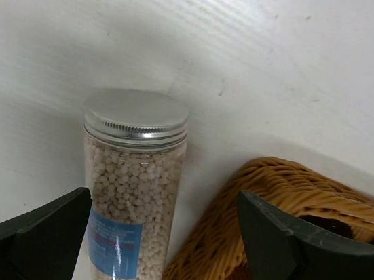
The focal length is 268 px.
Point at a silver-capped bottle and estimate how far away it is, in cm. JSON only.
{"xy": [133, 204], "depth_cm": 14.7}
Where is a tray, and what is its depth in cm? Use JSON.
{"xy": [223, 237], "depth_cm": 18.7}
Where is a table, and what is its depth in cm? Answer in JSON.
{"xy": [265, 68], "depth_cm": 17.0}
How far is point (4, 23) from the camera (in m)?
0.143
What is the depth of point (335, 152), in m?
0.211
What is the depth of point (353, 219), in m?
0.169
